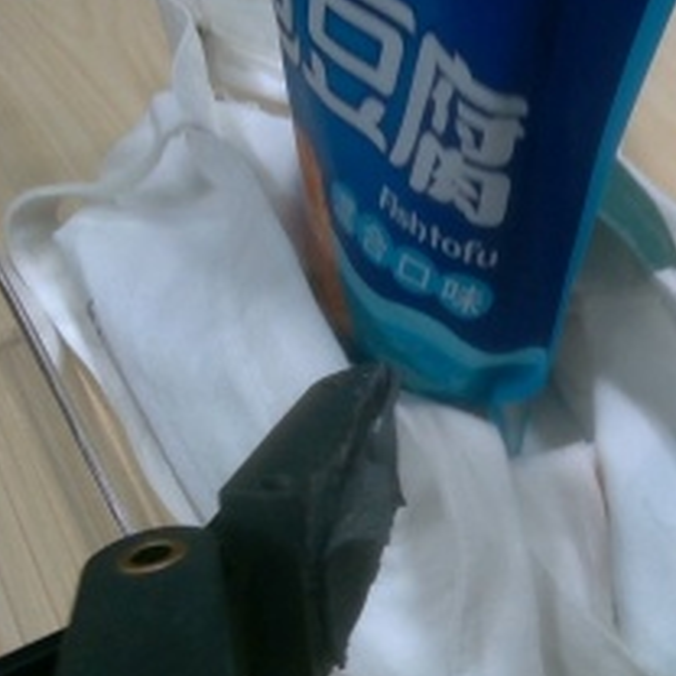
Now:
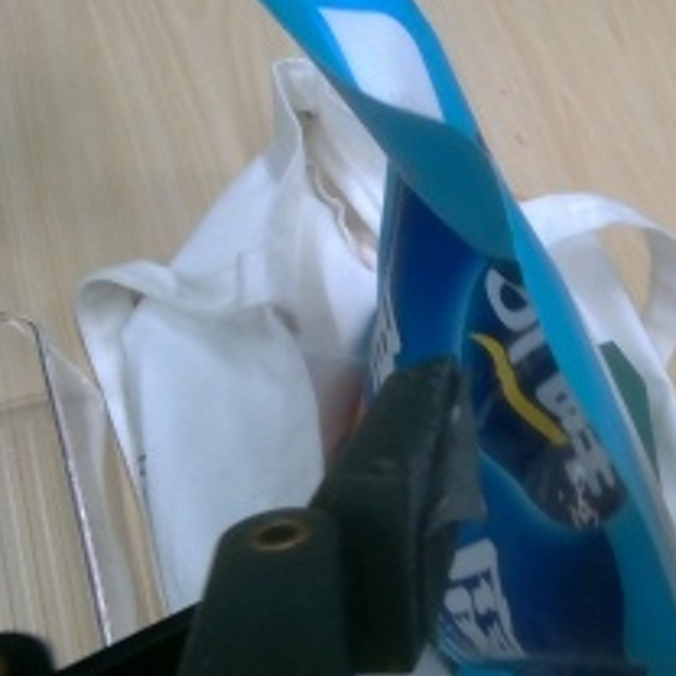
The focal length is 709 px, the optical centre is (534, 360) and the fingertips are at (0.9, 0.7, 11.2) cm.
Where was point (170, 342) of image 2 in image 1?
[105, 227]
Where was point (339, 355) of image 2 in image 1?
[282, 192]
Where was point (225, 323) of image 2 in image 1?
[158, 199]
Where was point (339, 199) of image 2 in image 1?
[250, 100]
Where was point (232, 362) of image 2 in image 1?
[173, 223]
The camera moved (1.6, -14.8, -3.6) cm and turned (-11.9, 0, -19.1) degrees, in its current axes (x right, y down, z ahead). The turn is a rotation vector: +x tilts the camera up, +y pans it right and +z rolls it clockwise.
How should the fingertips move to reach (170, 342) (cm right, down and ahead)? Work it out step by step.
Match in image 1: (105, 227)
Lens distortion: small
With the camera's turn undone = (105, 227) rotated by (11.9, 0, 19.1) degrees = (167, -81)
Disparity in y = -81 - 342 = -423 px
Pixels from centre = -81 - 360 = -441 px
Depth = (focal length * move down - pixels from centre * move ahead) / disparity = (709 * (-14.8) - (-441) * (-3.6)) / (-423) = (-10493.2 - 1587.6) / (-423) = -12080.8 / (-423) = 28.6 cm
Right of the camera = (x - centre x) * depth / focal length = (170 - 534) * 28.6 / 709 = -14.7 cm
Down from the camera = (y - centre y) * depth / focal length = (342 - 360) * 28.6 / 709 = -0.7 cm
From the fingertips = (right, down, depth) - fingertips = (-14.7, -0.7, 28.6) - (0.9, 0.7, 11.2) = (-15.6, -1.4, 17.4) cm
Is that point where the fingertips would close? no
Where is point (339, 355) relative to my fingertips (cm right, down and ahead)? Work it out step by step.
Match in image 1: (282, 192)
Lens distortion: small
With the camera's turn undone = (282, 192) rotated by (11.9, 0, 19.1) degrees = (361, -54)
Disparity in y = -54 - 355 = -409 px
Pixels from centre = -54 - 360 = -414 px
Depth = (focal length * move down - pixels from centre * move ahead) / disparity = (709 * (-14.8) - (-414) * (-3.6)) / (-409) = (-10493.2 - 1490.4) / (-409) = -11983.6 / (-409) = 29.3 cm
Right of the camera = (x - centre x) * depth / focal length = (339 - 534) * 29.3 / 709 = -8.1 cm
Down from the camera = (y - centre y) * depth / focal length = (355 - 360) * 29.3 / 709 = -0.2 cm
From the fingertips = (right, down, depth) - fingertips = (-8.1, -0.2, 29.3) - (0.9, 0.7, 11.2) = (-9.0, -0.9, 18.1) cm
Is that point where the fingertips would close? no
